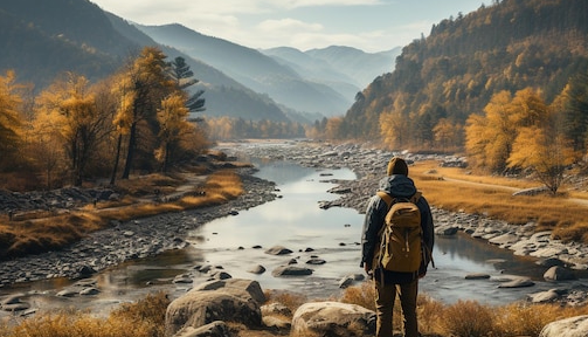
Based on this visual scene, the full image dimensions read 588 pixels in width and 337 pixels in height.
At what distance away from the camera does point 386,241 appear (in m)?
6.51

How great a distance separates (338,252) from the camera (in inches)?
1179

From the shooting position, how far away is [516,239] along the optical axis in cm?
3203

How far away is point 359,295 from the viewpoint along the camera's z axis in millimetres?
13050

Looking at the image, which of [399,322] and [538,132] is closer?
[399,322]

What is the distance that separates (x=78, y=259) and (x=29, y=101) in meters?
49.6

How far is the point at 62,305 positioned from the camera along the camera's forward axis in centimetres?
1930

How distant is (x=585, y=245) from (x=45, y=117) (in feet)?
159

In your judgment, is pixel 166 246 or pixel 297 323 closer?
pixel 297 323

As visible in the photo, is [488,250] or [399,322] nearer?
[399,322]

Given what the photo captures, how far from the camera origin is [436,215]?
141 ft

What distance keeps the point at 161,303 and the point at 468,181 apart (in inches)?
2346

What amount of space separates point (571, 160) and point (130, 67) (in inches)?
2029

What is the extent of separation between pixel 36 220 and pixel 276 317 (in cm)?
2752

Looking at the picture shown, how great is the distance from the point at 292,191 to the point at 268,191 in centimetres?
376

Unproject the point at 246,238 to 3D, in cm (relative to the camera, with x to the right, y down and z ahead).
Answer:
(-358, 522, 3530)

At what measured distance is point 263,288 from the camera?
21.4 meters

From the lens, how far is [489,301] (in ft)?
63.4

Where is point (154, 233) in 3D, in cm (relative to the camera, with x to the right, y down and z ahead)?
(-1043, 488, 3567)

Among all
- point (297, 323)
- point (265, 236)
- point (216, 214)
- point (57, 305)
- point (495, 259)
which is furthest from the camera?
point (216, 214)

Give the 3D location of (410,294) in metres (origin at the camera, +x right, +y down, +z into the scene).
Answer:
(1.68, 1.80, 6.64)

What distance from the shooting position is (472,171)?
77.1 metres

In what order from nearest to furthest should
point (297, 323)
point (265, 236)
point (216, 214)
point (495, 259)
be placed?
point (297, 323), point (495, 259), point (265, 236), point (216, 214)
